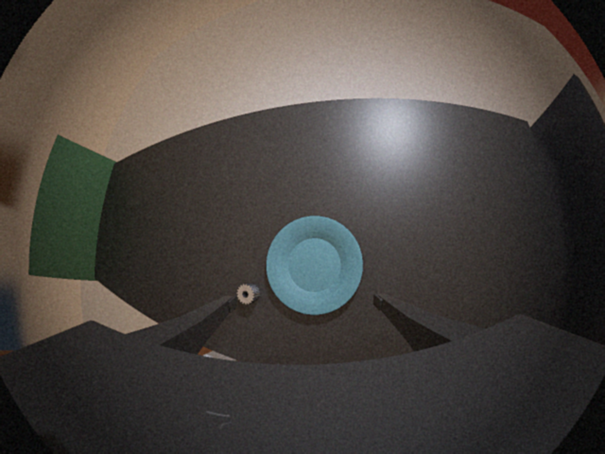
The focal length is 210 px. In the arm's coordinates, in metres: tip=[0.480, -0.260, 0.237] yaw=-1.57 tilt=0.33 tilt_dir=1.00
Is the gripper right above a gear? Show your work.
Gear: pixel (252, 293)
Where the gripper would land: (334, 284)
Offset right in the image ≈ -0.123 m
Offset up in the image ≈ -0.016 m
Image right, in the arm's axes = (cos(yaw), sin(yaw)) = (cos(-1.57), sin(-1.57)) = (0.001, -1.000)
Image up, in the arm's axes = (-sin(yaw), cos(yaw)) = (1.000, 0.001)
Move = offset right * image right + offset up * image up = -0.123 * (0.001, -1.000) + (-0.016) * (1.000, 0.001) = (-0.016, 0.123) m
Target = tip + move = (0.480, -0.260) + (-0.016, 0.123) = (0.464, -0.137) m
Distance to move = sqrt((-0.016)^2 + 0.123^2) = 0.124 m
Lined up (within 0.02 m)? 0.124 >= 0.02, so no
